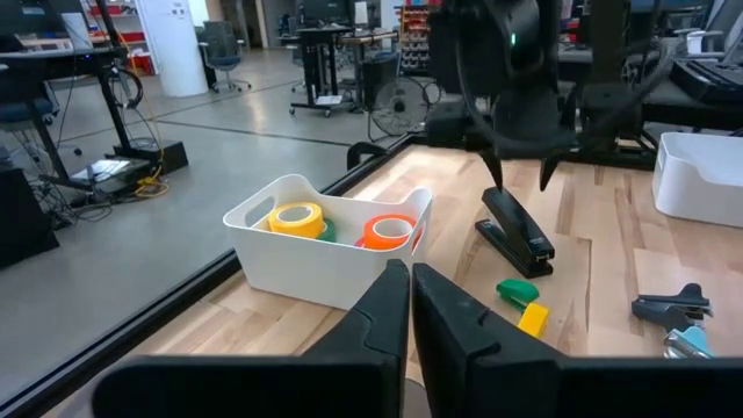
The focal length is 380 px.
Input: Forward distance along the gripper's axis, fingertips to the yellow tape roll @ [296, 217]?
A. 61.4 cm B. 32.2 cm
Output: B
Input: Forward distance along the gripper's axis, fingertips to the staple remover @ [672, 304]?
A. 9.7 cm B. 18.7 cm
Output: B
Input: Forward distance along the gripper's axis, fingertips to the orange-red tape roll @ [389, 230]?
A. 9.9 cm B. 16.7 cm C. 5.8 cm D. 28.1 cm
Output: D
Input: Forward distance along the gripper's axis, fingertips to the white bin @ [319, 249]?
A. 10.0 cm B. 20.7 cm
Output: B
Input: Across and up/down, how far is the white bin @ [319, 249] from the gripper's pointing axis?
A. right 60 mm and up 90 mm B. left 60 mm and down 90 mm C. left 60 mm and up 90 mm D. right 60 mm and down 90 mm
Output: B
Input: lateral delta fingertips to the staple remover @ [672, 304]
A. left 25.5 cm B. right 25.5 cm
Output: B
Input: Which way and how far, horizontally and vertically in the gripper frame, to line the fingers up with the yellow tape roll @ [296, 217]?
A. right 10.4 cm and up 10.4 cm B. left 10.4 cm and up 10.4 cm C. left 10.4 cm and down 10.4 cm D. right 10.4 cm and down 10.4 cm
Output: C
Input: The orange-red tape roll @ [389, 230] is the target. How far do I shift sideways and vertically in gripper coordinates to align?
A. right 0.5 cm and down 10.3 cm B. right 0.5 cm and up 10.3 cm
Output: A
